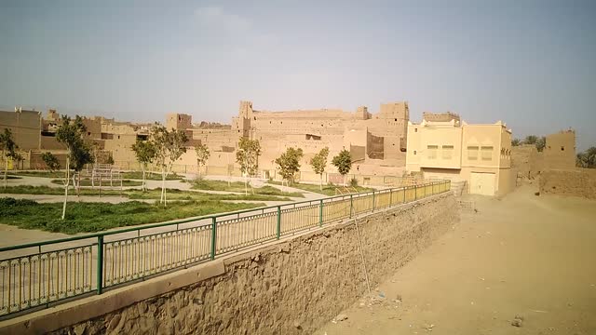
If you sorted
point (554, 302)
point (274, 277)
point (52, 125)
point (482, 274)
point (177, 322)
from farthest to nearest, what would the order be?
point (52, 125) → point (482, 274) → point (554, 302) → point (274, 277) → point (177, 322)

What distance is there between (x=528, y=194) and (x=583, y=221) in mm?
12081

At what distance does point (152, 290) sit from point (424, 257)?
632 inches

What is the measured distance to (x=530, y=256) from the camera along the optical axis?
798 inches

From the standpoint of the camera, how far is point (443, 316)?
13.1 meters

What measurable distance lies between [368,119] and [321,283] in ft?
161

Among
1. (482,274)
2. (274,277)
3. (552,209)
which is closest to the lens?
(274,277)

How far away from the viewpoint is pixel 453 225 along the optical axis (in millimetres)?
27078

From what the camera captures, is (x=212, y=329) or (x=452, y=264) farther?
(x=452, y=264)

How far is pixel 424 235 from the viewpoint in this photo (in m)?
21.0

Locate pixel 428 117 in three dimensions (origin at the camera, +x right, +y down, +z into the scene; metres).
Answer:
(16.92, -6.44, 53.38)

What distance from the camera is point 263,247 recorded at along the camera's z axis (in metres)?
8.87

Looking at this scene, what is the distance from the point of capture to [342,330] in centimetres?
1128

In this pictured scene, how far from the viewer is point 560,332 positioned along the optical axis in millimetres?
12188

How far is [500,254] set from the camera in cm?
2048

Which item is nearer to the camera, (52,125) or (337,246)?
(337,246)

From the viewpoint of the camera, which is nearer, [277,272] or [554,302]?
[277,272]

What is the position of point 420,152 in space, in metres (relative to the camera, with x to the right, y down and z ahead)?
(11.70, -1.47, 39.44)

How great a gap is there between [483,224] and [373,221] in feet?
54.3

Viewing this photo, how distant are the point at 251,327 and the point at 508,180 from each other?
3938 centimetres

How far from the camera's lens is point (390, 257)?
16266mm

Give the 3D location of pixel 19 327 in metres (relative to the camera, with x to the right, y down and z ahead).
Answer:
(-3.04, 1.74, 4.50)

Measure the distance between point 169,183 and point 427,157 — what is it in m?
23.6
